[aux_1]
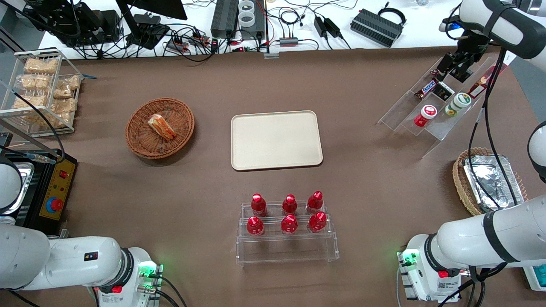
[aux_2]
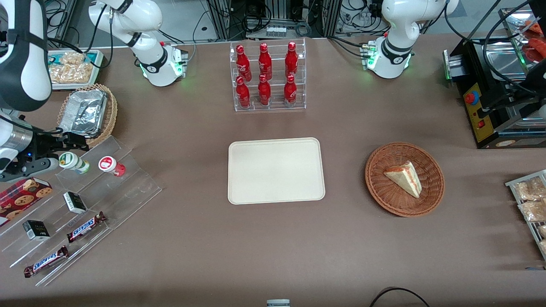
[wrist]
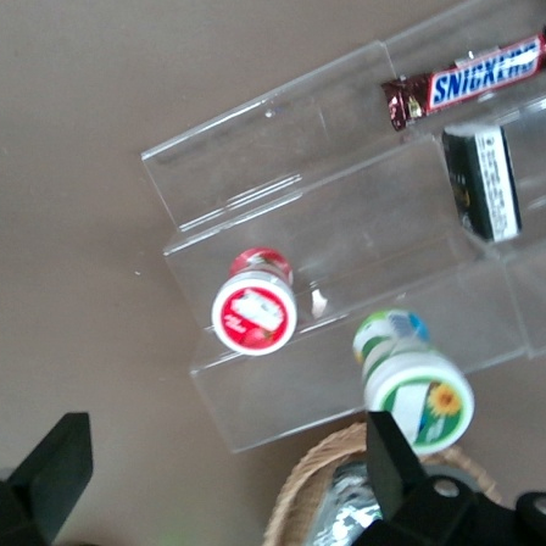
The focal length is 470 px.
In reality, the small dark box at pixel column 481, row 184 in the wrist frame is 4.2 cm wide.
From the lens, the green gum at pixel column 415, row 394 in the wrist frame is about 24.8 cm away.
